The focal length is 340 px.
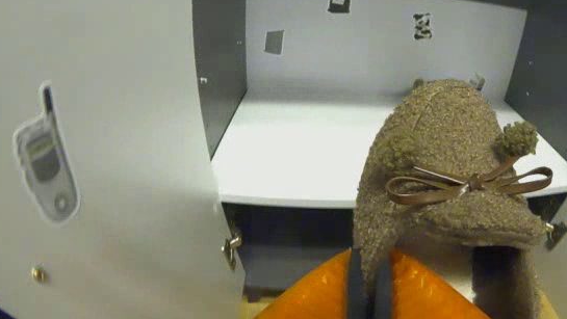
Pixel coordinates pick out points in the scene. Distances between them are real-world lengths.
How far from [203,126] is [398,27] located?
1.321 ft

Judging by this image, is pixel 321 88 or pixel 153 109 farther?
pixel 321 88

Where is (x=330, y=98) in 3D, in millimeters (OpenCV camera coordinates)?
(86, -129, 604)

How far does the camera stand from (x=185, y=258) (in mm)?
300

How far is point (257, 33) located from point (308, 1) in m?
0.113

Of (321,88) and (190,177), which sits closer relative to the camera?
(190,177)

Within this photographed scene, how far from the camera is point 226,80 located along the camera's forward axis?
1.493ft

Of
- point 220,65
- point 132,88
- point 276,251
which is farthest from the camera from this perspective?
point 276,251

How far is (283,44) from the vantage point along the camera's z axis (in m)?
0.572

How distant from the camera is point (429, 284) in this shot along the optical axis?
4.25 inches

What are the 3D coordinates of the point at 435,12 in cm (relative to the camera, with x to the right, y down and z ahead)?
(26.5, -29.6, 49.5)

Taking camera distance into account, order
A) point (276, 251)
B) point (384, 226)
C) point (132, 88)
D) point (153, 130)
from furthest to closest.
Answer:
point (276, 251) > point (153, 130) > point (132, 88) > point (384, 226)

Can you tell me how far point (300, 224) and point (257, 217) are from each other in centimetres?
7.6

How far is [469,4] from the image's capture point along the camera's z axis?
470mm

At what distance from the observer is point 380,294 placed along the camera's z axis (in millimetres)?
105

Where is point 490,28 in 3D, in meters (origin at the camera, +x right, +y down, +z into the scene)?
(0.386, -0.275, 0.493)

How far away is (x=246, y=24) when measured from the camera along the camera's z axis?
1.795 ft

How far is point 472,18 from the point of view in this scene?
19.17 inches

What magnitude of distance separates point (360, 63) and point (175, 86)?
42.5 cm

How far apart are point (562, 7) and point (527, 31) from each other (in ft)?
0.368

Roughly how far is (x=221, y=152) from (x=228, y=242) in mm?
138

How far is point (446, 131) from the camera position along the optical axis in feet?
0.530

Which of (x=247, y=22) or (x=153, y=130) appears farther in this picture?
(x=247, y=22)
